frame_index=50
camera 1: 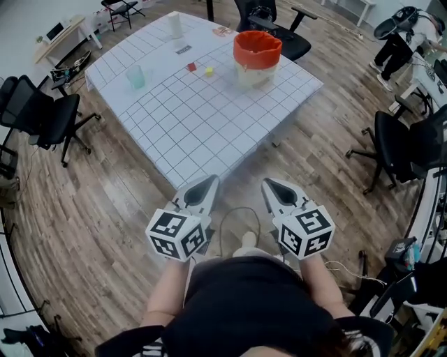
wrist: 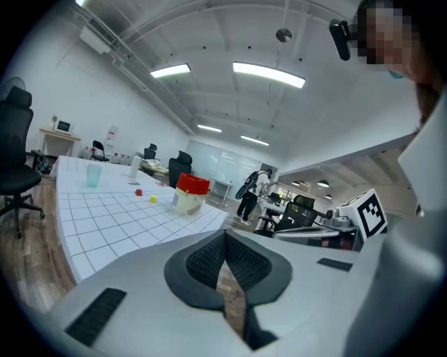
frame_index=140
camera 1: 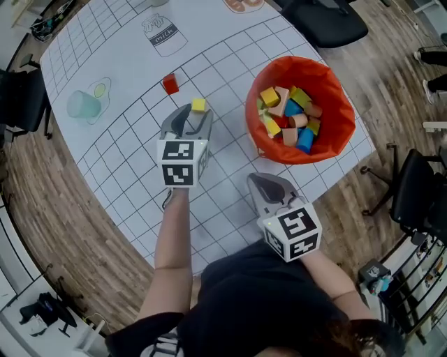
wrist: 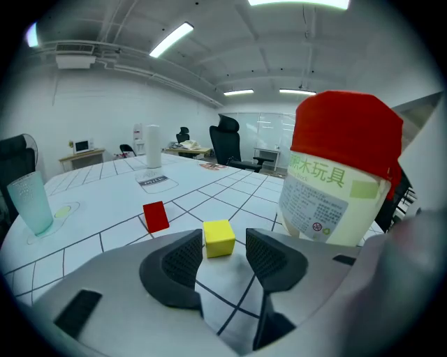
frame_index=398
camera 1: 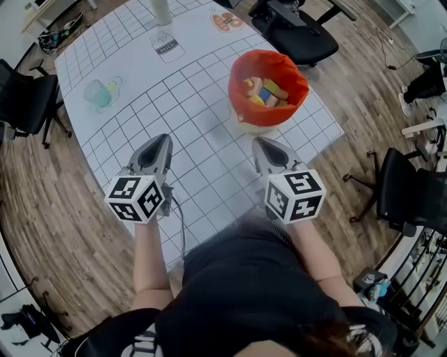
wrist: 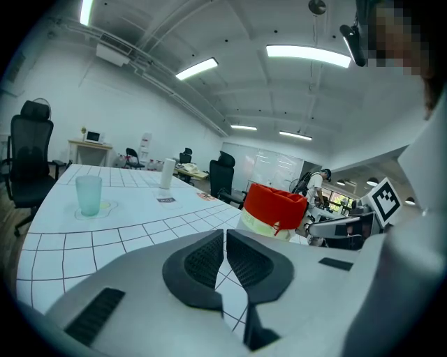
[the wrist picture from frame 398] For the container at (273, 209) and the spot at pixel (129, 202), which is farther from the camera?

the spot at pixel (129, 202)

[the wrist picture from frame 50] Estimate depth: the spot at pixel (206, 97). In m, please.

3.65 meters

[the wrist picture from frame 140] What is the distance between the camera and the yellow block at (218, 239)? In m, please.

0.10 meters

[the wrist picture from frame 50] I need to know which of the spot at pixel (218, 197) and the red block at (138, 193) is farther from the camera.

the spot at pixel (218, 197)

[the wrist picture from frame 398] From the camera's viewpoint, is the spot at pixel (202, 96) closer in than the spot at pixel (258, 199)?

no

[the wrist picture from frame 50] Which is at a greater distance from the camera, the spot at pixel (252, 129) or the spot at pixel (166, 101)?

the spot at pixel (252, 129)

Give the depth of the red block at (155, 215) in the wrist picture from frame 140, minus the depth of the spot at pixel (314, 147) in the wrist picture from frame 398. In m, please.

-3.72 meters

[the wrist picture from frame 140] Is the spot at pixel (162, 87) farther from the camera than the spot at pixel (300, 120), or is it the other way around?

the spot at pixel (162, 87)

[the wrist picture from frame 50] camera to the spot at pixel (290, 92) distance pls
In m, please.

2.20 meters

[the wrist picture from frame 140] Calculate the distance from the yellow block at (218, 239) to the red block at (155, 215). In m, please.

0.10 meters

